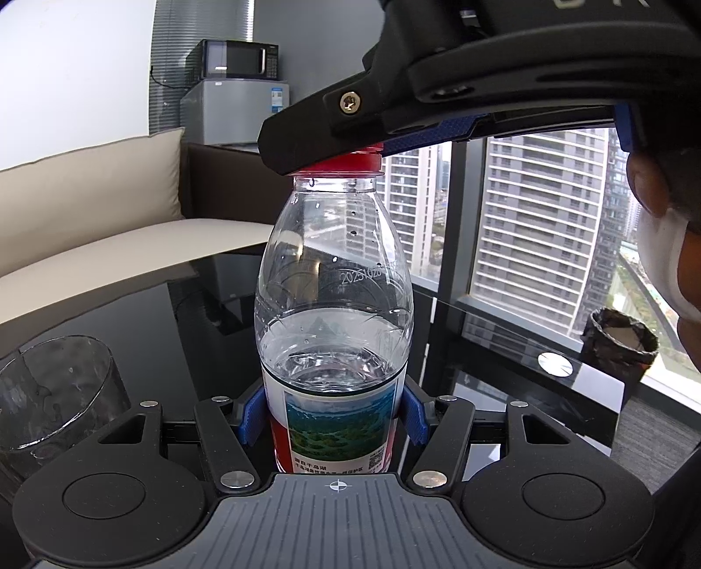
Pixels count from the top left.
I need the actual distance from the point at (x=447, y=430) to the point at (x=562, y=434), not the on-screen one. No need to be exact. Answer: roughly 3 cm
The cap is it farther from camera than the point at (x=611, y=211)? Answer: No
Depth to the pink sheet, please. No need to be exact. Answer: I don't see any pink sheet in this image.
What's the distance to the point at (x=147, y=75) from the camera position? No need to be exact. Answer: The point at (x=147, y=75) sits about 113 cm away.
